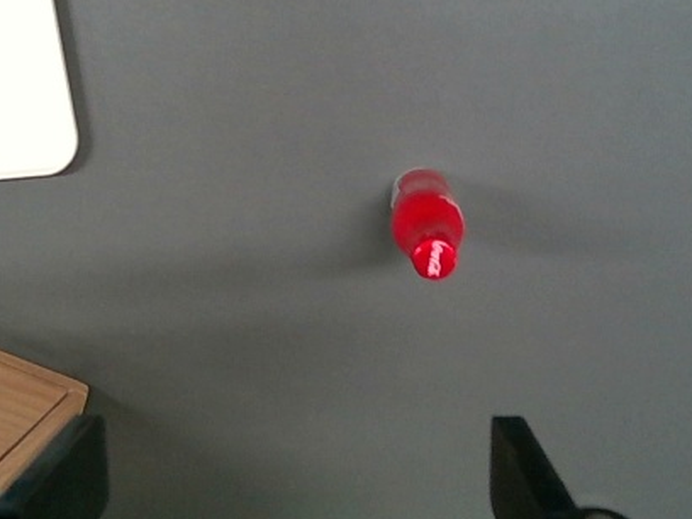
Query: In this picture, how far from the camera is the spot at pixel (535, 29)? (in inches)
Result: 21.1 in
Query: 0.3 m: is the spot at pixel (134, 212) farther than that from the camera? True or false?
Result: True
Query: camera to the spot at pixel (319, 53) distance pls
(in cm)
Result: 55.0 cm
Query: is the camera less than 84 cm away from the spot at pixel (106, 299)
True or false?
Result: True
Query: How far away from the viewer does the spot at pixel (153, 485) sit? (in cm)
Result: 69.0 cm
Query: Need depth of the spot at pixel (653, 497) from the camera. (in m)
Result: 0.664 m
